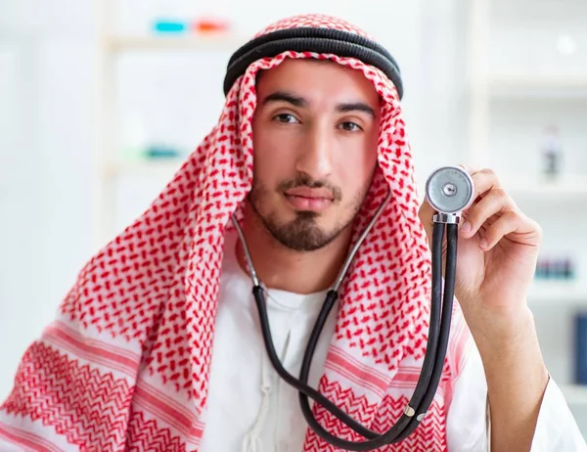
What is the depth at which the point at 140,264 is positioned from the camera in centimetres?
167

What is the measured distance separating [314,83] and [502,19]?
2.16 m

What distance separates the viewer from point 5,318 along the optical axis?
3.52 metres

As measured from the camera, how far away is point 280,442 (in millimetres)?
1589

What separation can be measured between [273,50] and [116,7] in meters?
1.91

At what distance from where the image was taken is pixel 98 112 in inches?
123

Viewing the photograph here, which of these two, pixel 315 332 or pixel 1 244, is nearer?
pixel 315 332

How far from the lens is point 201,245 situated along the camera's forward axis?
158cm

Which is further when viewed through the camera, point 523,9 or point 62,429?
point 523,9

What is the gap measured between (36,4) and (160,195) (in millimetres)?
2196

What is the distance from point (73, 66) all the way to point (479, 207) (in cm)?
259

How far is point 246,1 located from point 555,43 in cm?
143

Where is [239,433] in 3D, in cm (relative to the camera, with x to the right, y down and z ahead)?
(-11, 43, 159)

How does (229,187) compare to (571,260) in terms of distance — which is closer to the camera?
(229,187)

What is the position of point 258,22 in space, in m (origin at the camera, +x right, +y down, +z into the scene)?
(-0.16, -0.93, 3.48)

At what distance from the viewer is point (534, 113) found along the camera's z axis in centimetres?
348

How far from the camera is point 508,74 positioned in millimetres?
3307

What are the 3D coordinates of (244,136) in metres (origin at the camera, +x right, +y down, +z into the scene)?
(-0.11, -0.19, 1.63)

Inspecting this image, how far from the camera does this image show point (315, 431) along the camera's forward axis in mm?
1471

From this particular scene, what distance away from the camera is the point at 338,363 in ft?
5.09

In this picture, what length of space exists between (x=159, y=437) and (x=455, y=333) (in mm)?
653
